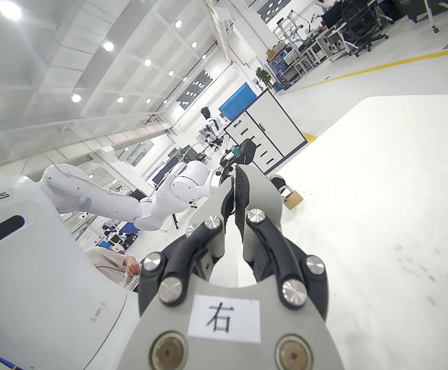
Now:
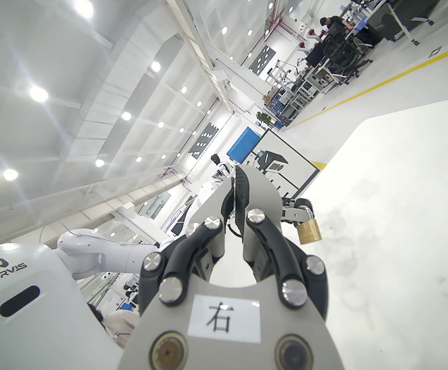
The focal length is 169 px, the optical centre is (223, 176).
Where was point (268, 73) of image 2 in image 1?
[278, 23]
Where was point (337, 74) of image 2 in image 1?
[350, 43]
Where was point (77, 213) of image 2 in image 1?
[52, 151]
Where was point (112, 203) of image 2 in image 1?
[90, 144]
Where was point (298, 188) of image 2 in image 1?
[283, 156]
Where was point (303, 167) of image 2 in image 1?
[293, 136]
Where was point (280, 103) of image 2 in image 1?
[284, 62]
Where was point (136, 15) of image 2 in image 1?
out of view
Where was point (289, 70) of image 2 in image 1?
[301, 26]
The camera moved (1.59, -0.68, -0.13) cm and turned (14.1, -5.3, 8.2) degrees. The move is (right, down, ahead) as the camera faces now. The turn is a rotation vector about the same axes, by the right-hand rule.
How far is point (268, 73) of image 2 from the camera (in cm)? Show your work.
In image 1: (278, 23)
Lens distortion: too large to triangulate
Depth by eye: about 570.7 cm
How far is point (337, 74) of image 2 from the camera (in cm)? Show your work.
In image 1: (350, 43)
Lens distortion: too large to triangulate
Depth by eye: about 339.5 cm
